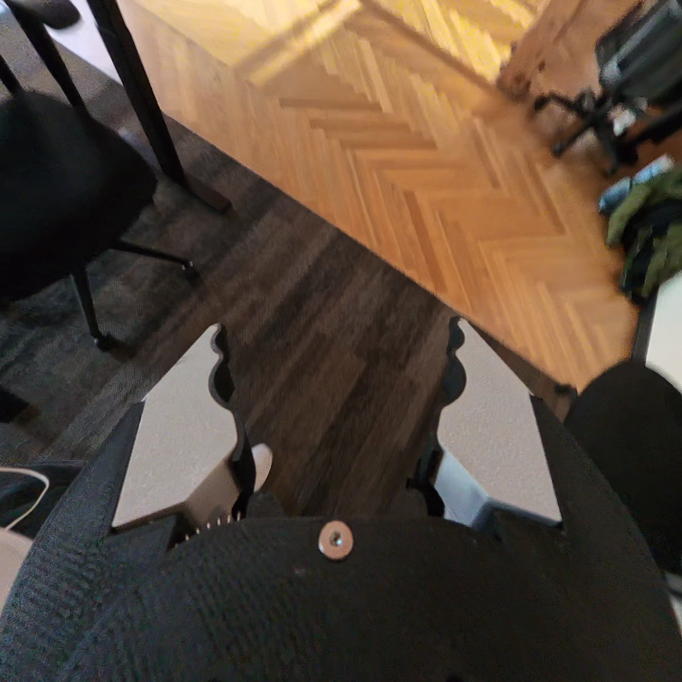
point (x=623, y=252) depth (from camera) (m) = 1.8
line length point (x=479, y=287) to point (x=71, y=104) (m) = 1.6
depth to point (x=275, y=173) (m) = 1.4
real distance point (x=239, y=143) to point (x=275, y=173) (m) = 0.2
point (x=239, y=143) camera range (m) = 1.4
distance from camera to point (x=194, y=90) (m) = 1.4
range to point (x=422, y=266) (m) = 1.4
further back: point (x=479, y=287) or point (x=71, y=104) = point (x=479, y=287)
